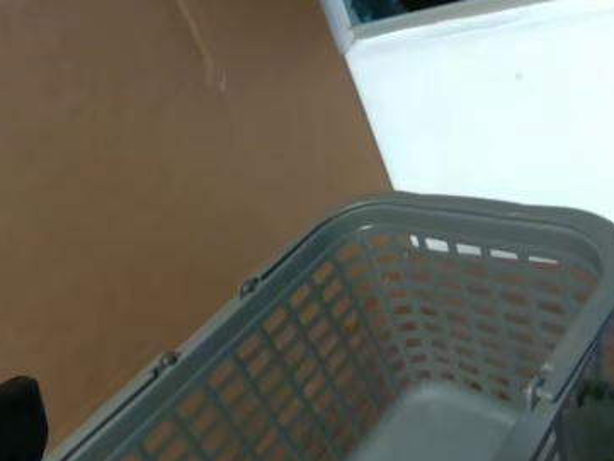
I'd like the distance from the camera to the spot at column 96, row 308. A rough figure will do.
54 centimeters or so.
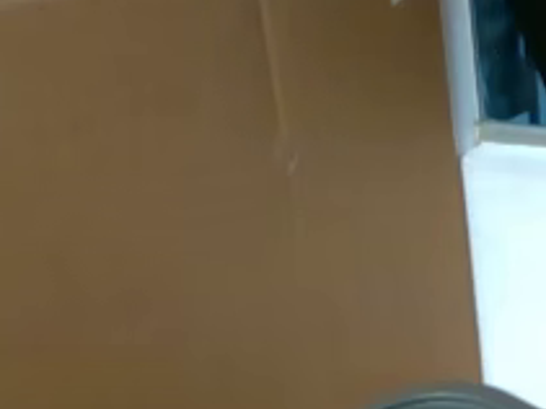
I'd like the distance from the camera to the spot at column 425, row 16. A rough figure will do.
77 centimeters or so.
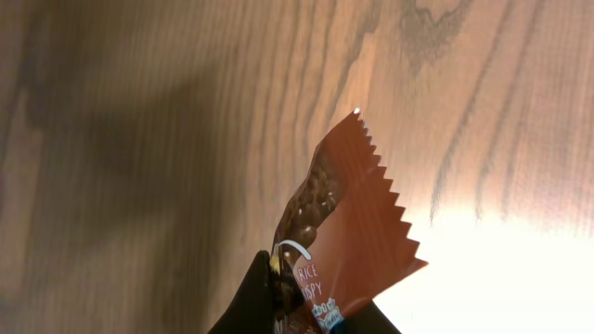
I'd like the distance from the camera to the spot at column 486, row 315. A rough figure will do.
18 centimeters or so.
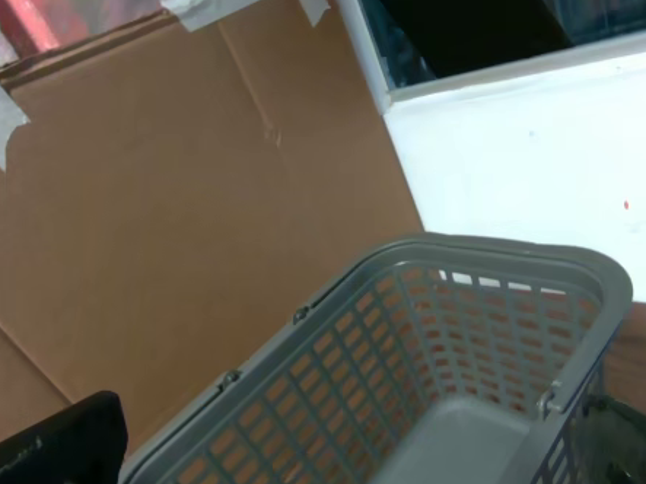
I'd like the distance from the camera to the spot at column 427, row 458. A rough figure will do.
58 centimeters or so.
